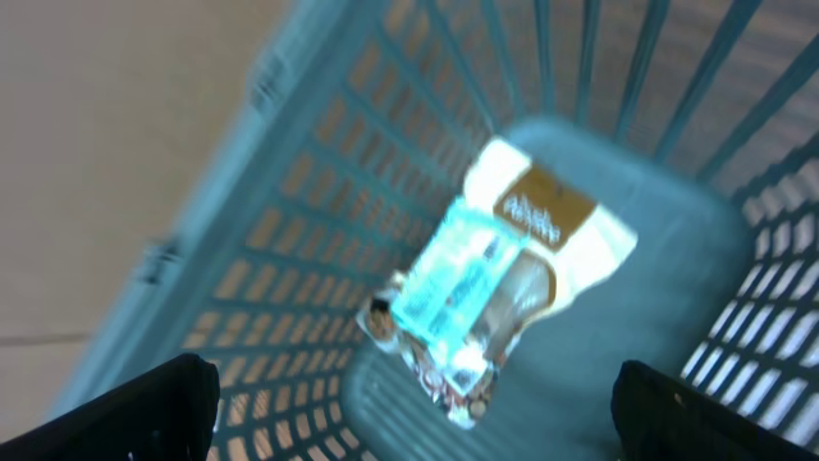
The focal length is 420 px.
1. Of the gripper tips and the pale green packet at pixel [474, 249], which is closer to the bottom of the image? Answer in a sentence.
The gripper tips are closer to the bottom edge than the pale green packet at pixel [474, 249].
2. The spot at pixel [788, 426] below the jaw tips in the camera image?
Yes.
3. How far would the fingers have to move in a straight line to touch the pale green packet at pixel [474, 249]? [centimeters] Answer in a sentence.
The gap between the jaw tips and the pale green packet is about 26.2cm.
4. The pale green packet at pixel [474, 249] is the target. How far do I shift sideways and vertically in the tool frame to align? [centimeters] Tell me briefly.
The gripper should go 5.3cm to the right and 9.5cm down.
